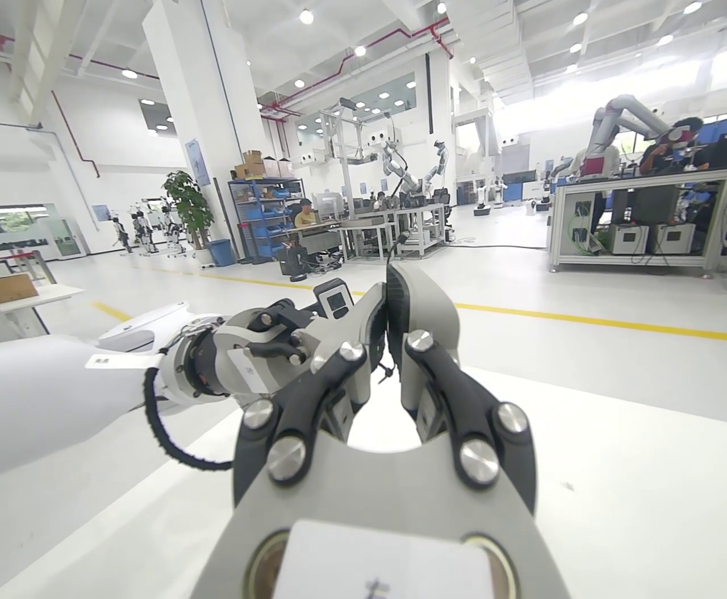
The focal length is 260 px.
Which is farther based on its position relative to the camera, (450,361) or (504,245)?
(504,245)

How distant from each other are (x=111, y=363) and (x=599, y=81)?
27.030ft

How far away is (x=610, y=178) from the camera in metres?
2.375

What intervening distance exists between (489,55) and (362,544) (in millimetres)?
7062

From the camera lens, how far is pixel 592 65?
5.362 metres

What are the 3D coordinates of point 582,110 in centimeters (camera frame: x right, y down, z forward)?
(436.0, -375.9, 560.0)

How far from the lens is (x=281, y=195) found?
180.72 inches

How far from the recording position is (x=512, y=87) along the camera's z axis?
5979 mm

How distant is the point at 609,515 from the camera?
269 mm

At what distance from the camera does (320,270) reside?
385.4 cm

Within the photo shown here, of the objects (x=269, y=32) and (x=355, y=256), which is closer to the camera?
(x=355, y=256)

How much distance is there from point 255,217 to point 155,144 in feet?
12.208

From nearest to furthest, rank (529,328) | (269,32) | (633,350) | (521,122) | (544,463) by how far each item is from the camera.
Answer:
(544,463), (633,350), (529,328), (269,32), (521,122)

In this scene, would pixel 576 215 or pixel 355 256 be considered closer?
pixel 576 215

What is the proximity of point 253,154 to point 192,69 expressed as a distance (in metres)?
1.277

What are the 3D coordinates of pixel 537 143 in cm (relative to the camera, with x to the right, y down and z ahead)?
(353.2, -317.6, 587.8)

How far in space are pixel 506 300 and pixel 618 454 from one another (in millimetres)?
2064

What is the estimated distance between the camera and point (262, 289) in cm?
335.4

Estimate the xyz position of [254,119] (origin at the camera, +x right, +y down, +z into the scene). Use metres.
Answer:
(-2.283, -2.817, 4.424)

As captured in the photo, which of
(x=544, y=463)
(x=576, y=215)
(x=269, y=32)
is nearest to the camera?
(x=544, y=463)

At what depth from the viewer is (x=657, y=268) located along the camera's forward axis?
2488 mm

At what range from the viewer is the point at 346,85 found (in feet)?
20.328

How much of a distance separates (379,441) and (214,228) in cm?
537.6
